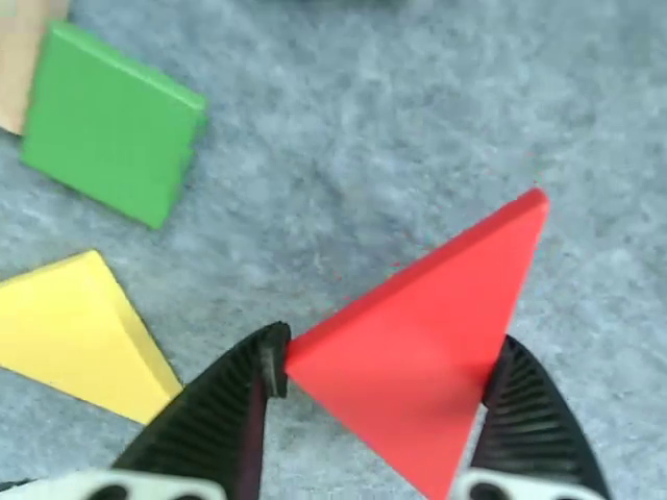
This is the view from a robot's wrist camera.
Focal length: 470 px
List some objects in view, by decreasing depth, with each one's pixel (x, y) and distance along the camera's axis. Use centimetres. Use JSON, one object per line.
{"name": "yellow triangular block", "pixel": [68, 326], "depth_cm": 13.4}
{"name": "green block", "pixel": [105, 125], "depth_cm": 10.7}
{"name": "light wooden block", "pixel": [23, 23], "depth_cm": 9.8}

